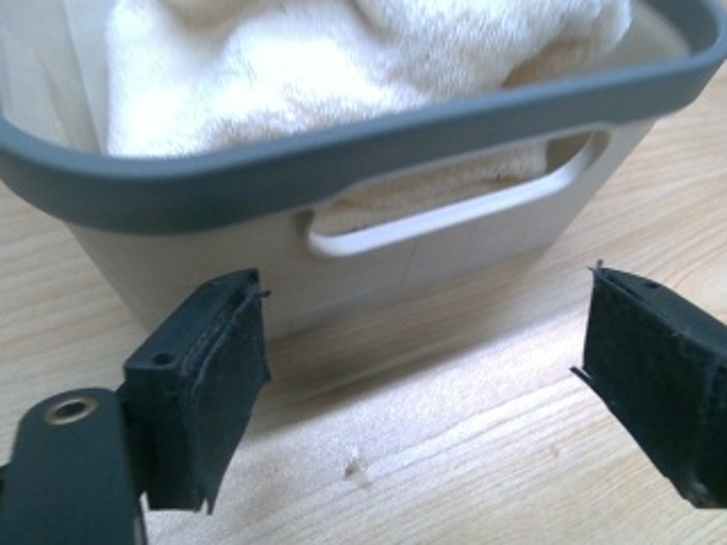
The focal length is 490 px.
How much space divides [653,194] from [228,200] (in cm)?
21.3

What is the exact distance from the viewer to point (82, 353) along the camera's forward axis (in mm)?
155

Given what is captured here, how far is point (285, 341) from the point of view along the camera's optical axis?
16.5 cm

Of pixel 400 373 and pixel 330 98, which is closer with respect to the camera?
pixel 330 98

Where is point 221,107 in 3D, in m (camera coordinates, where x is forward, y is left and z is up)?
(0.127, 0.036, 0.042)

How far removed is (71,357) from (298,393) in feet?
0.233

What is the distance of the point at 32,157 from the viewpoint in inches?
3.10

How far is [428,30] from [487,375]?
4.26 inches

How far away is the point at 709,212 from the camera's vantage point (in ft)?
0.740

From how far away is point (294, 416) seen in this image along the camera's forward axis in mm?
151

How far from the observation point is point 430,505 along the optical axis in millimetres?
141

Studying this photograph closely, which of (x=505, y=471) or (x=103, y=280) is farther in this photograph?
(x=103, y=280)

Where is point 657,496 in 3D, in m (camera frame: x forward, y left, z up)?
(0.150, -0.091, -0.069)

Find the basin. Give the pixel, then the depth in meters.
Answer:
(235,189), 0.087 meters

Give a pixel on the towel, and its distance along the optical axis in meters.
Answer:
(346, 55), 0.131 meters

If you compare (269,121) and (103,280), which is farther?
(103,280)

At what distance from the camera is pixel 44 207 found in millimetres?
89

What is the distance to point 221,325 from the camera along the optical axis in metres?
0.082

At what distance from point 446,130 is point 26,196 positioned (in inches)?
3.11
